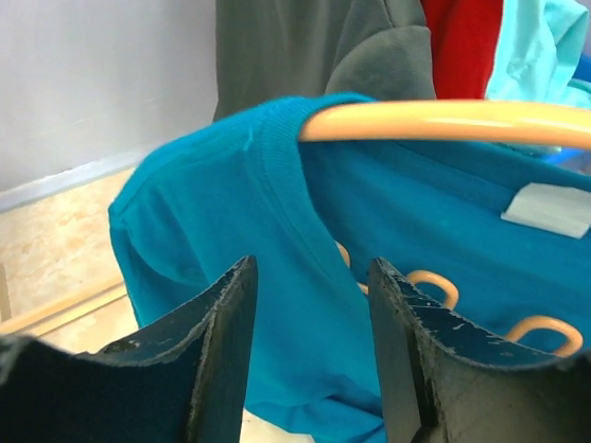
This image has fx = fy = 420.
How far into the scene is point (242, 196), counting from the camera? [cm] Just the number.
15.9
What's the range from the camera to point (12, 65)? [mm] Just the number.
576
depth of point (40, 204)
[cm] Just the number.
69.4
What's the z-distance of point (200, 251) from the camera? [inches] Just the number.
7.5
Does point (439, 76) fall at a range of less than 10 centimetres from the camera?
No
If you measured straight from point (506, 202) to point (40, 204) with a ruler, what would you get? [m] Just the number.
0.748
